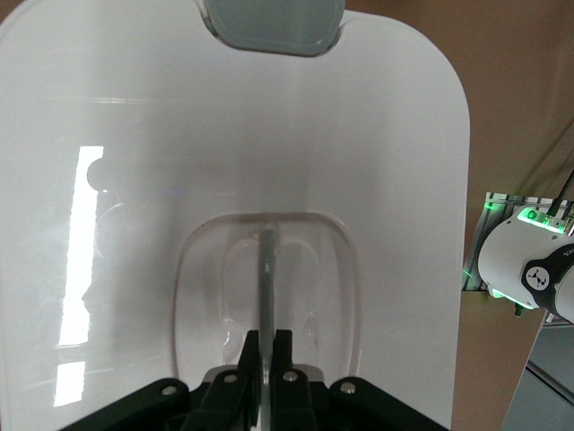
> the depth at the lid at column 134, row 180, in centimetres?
19.4 centimeters.
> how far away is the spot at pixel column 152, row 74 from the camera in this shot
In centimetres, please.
18.6 centimeters.
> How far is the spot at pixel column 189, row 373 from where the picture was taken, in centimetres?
20.5 centimeters.
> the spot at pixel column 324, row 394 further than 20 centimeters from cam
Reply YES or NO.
NO.
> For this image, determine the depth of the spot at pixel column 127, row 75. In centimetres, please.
18.4 centimeters.
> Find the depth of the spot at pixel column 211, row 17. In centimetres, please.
18.5 centimeters.
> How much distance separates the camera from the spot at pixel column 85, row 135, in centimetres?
18.2 centimeters.
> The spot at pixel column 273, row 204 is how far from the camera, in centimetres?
21.5 centimeters.
